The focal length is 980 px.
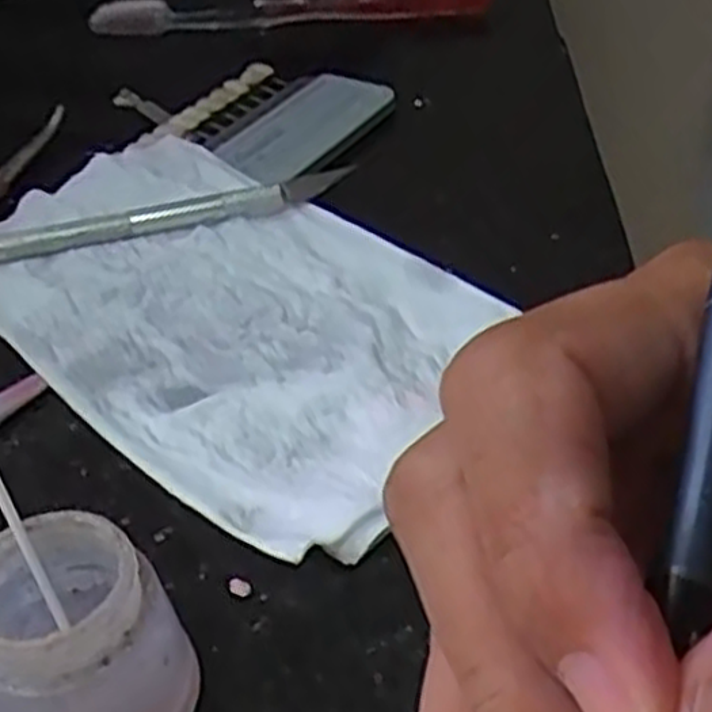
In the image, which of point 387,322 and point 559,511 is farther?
point 387,322

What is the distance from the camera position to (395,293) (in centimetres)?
28.9

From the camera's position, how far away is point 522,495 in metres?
0.108

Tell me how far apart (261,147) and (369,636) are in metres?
0.212

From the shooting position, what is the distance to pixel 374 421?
24.9 centimetres

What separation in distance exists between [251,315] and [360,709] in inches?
5.19

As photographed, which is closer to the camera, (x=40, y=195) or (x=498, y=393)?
(x=498, y=393)

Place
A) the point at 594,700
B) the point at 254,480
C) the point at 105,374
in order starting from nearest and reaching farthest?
1. the point at 594,700
2. the point at 254,480
3. the point at 105,374

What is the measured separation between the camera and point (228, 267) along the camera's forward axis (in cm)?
30.2

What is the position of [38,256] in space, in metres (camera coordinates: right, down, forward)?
(-0.100, -0.031, 0.313)

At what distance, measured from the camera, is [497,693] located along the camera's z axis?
112 mm

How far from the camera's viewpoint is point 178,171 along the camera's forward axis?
0.339 metres

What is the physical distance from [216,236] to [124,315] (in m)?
0.042

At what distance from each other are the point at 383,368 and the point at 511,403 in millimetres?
153

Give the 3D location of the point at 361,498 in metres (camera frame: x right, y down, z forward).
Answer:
(0.001, 0.033, 0.225)

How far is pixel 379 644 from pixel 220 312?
123 mm

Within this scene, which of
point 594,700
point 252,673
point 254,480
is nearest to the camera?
point 594,700

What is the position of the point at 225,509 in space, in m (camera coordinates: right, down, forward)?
(-0.030, 0.035, 0.228)

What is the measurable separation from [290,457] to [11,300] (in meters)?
0.111

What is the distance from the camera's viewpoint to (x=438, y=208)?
0.335 metres

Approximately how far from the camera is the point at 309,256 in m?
0.308

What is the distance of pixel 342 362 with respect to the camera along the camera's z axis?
26.7 cm

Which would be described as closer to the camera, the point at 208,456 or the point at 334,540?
the point at 334,540
